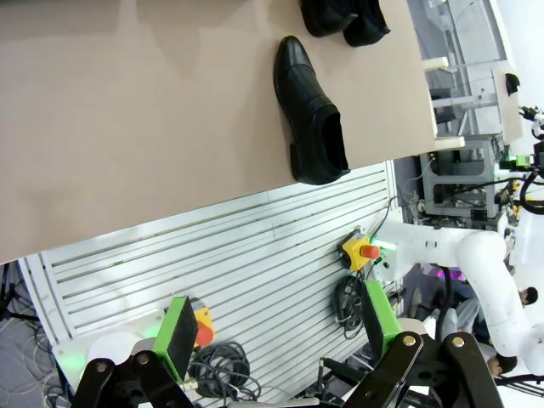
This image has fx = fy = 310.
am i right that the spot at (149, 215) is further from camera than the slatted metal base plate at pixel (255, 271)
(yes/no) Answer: no
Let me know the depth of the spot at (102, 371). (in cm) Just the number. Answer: 8.4
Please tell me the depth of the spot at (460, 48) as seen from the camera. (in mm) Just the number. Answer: 3084
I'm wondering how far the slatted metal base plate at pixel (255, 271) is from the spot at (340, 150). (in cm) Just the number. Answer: 33.5
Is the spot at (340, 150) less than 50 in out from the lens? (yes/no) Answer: yes
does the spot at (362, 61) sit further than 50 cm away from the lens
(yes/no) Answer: yes
